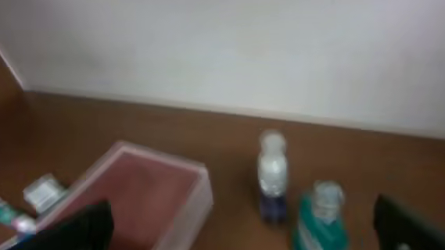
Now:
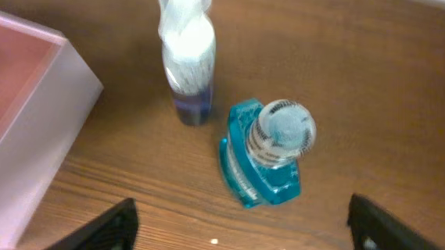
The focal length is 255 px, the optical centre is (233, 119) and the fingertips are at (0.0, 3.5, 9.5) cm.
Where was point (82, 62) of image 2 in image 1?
[209, 184]
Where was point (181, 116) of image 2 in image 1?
[265, 221]
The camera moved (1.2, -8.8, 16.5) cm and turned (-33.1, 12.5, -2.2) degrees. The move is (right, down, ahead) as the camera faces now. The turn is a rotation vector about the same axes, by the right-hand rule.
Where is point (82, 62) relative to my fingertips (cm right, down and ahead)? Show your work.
Same point in image 1: (209, 184)
Lens distortion: small
With the camera's turn undone = (209, 184) rotated by (33.1, -12.5, 2.2) degrees = (148, 29)
Shift in x = 148 - 82 = 66 px
Pixels from centre = 148 - 233 = -85 px
Depth = (focal length * move right - pixels from centre * move ahead) / shift = (255 * 1.2 - (-85) * 16.5) / 66 = (306 - (-1402.5)) / 66 = 1708.5 / 66 = 25.9 cm
Right of the camera ~ -15.6 cm
Down from the camera ~ -5.9 cm
Offset = (right, down, depth) - fingertips = (-15.6, -5.9, 25.9) - (0.0, 3.5, 9.5) = (-15.6, -9.4, 16.4) cm
Is that point where the fingertips would close? no
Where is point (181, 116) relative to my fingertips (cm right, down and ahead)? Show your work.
Same point in image 1: (265, 221)
Lens distortion: small
With the camera's turn undone = (265, 221) rotated by (33.1, -12.5, 2.2) degrees = (206, 67)
Shift in y = 67 - 116 = -49 px
Pixels from centre = 67 - 119 = -52 px
Depth = (focal length * move down - pixels from centre * move ahead) / shift = (255 * (-8.8) - (-52) * 16.5) / (-49) = (-2244 - (-858)) / (-49) = -1386 / (-49) = 28.3 cm
Right of the camera = (x - centre x) * depth / focal length = (181 - 233) * 28.3 / 255 = -5.8 cm
Down from the camera = (y - centre y) * depth / focal length = (116 - 119) * 28.3 / 255 = -0.3 cm
Offset = (right, down, depth) - fingertips = (-5.8, -0.3, 28.3) - (0.0, 3.5, 9.5) = (-5.8, -3.8, 18.8) cm
Is that point where the fingertips would close? no
